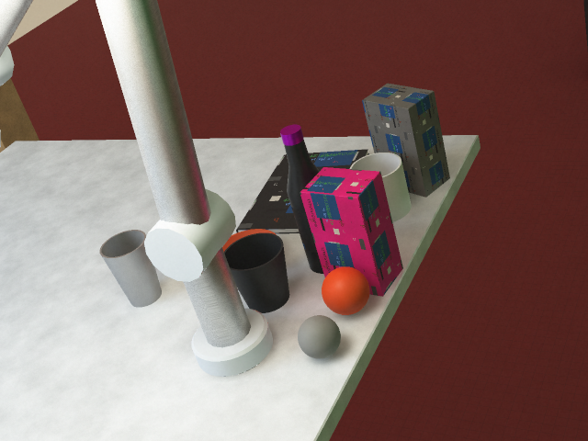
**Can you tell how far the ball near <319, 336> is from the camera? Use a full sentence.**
The estimated depth of the ball near <319, 336> from the camera is 42.6 inches.

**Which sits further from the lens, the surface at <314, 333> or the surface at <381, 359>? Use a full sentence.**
Between the surface at <381, 359> and the surface at <314, 333>, the more distant from the lens is the surface at <381, 359>.

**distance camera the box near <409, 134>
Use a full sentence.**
The range from the camera to the box near <409, 134> is 52.3 inches.

